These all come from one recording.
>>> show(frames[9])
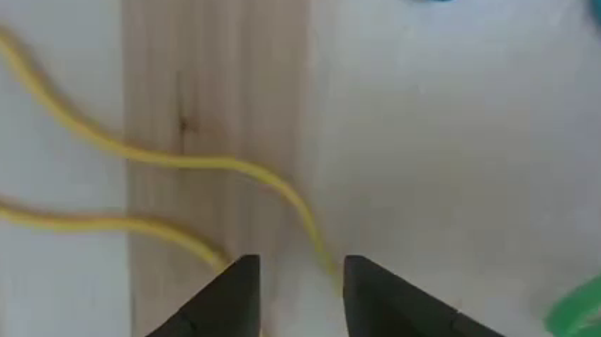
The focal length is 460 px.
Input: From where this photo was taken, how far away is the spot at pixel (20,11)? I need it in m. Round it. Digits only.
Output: 0.09
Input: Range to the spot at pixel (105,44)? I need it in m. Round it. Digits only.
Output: 0.10
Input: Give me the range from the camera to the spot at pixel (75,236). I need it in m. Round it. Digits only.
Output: 0.11
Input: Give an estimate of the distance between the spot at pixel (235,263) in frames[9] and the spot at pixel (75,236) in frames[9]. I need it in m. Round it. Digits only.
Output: 0.04
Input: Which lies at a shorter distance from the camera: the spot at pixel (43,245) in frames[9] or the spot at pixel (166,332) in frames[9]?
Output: spot at pixel (166,332) in frames[9]
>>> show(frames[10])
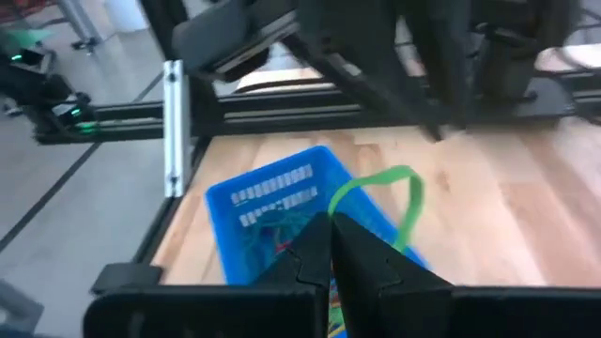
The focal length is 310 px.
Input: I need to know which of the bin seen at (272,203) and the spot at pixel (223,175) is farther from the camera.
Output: spot at pixel (223,175)
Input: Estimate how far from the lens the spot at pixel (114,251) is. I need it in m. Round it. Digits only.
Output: 1.31
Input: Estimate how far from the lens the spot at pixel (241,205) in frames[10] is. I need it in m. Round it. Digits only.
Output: 0.27
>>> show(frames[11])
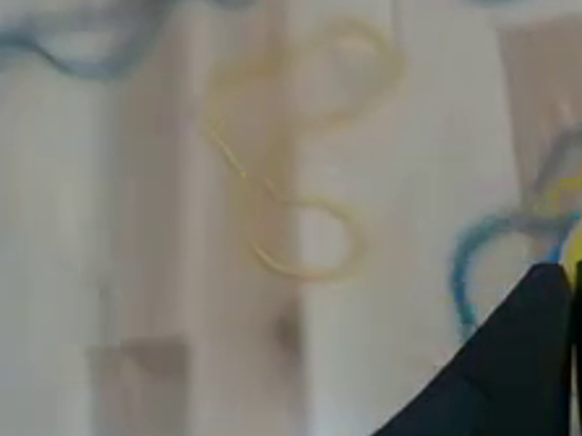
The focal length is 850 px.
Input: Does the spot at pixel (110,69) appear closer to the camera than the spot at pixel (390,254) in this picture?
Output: no
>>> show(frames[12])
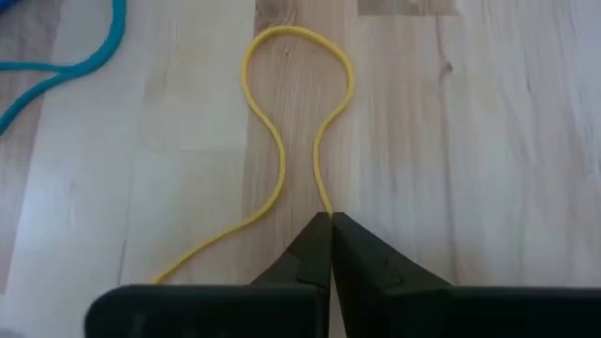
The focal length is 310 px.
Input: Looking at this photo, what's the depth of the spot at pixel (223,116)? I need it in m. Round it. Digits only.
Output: 0.11
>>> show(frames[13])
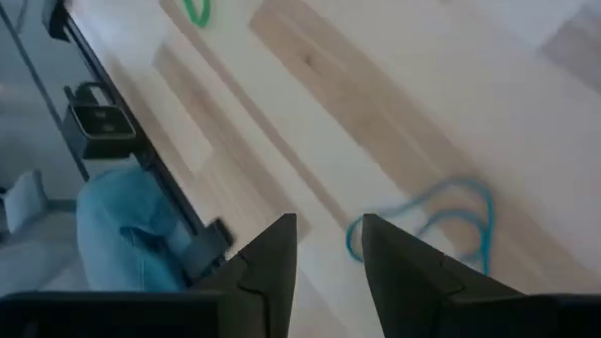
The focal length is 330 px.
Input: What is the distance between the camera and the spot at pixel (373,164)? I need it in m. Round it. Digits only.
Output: 0.19
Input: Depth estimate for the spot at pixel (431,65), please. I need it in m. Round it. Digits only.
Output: 0.17
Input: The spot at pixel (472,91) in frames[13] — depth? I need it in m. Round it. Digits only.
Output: 0.16
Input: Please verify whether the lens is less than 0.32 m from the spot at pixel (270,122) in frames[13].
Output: yes
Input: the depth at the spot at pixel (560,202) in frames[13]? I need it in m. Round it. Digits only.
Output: 0.15
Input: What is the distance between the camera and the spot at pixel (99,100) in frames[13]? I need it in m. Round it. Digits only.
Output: 0.34
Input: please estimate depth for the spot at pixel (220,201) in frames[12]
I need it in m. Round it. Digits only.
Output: 0.10
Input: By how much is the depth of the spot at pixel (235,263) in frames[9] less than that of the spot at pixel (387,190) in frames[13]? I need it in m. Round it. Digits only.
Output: 0.09
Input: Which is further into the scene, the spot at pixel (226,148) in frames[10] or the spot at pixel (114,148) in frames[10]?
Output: spot at pixel (114,148) in frames[10]
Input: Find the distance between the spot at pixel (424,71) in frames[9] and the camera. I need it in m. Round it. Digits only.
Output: 0.10
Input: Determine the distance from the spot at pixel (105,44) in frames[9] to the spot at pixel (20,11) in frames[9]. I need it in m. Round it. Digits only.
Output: 0.02
